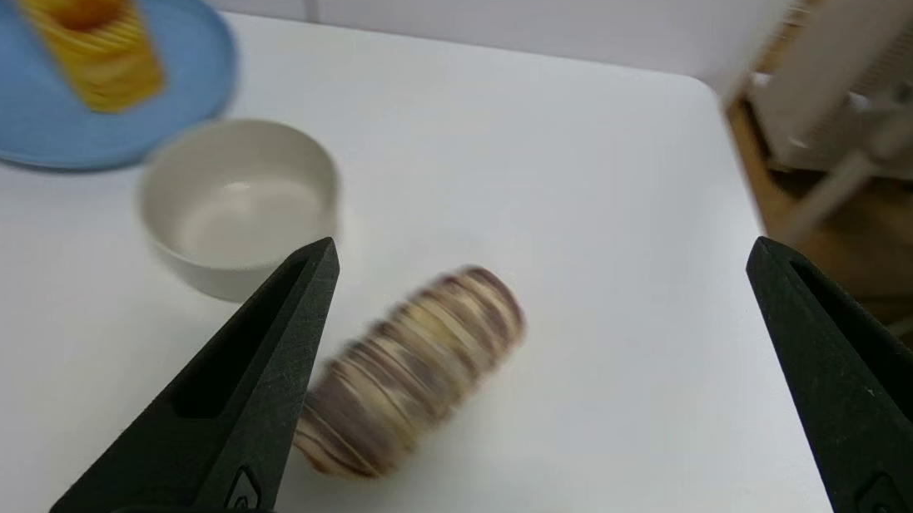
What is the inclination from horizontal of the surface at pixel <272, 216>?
Approx. 4°.
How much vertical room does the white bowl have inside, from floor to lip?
Approx. 2.0 inches.
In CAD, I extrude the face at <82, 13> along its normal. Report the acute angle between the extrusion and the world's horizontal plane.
Approx. 12°.
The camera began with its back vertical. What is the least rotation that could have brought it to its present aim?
Approx. 55°.
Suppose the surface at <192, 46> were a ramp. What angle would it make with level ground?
Approx. 11°.
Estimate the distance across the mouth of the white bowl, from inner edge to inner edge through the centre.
Approx. 4.2 inches.
